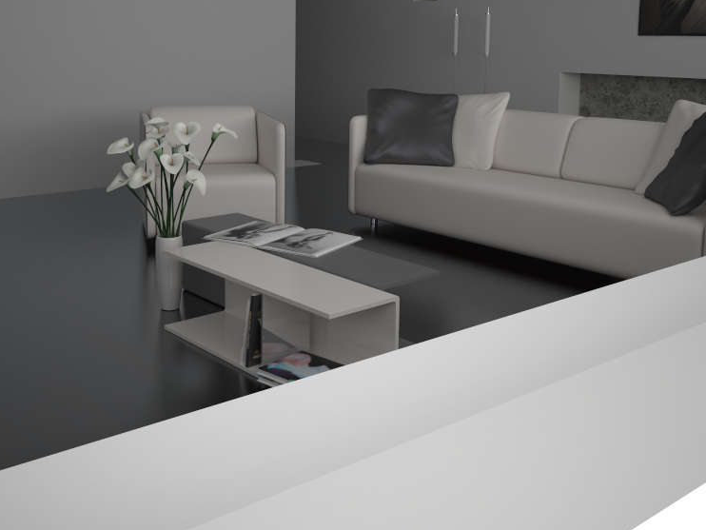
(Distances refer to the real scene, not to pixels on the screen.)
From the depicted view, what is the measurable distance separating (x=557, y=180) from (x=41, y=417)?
3.03 meters

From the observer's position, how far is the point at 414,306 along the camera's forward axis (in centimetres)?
362

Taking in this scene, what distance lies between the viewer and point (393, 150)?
495 centimetres

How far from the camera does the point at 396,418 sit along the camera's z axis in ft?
1.95

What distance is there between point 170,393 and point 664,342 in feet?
7.62

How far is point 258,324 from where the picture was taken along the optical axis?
2864 millimetres

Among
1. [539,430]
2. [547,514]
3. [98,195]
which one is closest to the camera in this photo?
[547,514]

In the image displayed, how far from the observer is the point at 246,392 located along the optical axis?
2753 millimetres

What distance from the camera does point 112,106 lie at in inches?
239

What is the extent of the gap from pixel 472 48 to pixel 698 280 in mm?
6728

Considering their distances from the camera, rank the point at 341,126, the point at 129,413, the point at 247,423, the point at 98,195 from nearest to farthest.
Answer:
1. the point at 247,423
2. the point at 129,413
3. the point at 98,195
4. the point at 341,126

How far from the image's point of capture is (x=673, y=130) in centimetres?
413

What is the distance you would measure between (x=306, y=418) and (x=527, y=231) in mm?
3715

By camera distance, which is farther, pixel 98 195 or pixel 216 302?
pixel 98 195

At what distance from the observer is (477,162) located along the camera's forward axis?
16.1 ft

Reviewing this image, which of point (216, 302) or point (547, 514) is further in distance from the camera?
point (216, 302)

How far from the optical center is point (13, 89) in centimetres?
559

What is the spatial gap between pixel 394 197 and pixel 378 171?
194 millimetres

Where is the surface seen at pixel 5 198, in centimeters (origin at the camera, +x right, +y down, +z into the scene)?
(-241, -46, 573)

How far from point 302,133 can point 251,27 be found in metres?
2.81

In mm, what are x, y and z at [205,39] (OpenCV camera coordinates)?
(-1167, -1781, 6451)

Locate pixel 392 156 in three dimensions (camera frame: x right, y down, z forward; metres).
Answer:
(0.24, -0.64, 4.96)

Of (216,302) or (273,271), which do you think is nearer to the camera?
(273,271)
